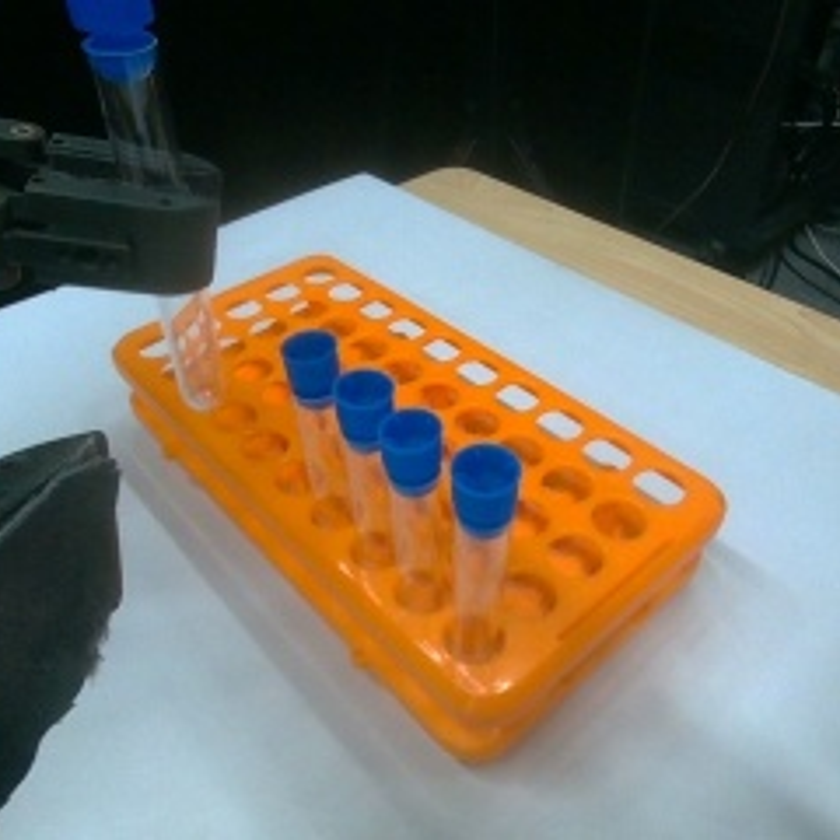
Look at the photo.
Which side of the image would the orange rack seen at <617, 519> move toward on its way to the blue cap seen at <411, 428>, the left or the right? Return JSON.
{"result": "left"}

Does the orange rack seen at <617, 519> appear to the left or to the right of the blue-capped test tube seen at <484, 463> in the frame? Return JSON.
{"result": "right"}

Based on the image, is the blue cap seen at <411, 428> more than 1 inch across? Return JSON.
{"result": false}

